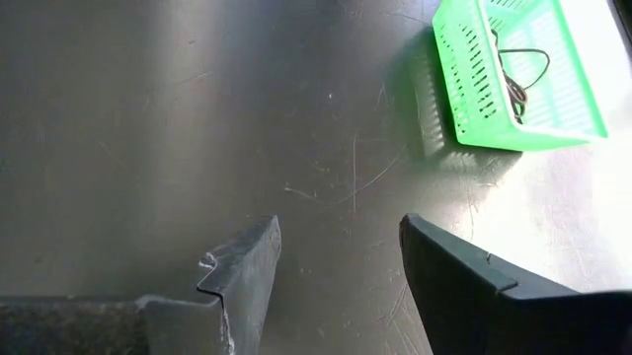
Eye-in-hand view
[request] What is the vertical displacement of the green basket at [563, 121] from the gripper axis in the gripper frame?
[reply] 0.6 centimeters up.
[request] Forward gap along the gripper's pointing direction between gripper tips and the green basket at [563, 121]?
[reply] ~17.5 centimeters.
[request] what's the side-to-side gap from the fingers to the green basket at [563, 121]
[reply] 20.0 centimeters right.
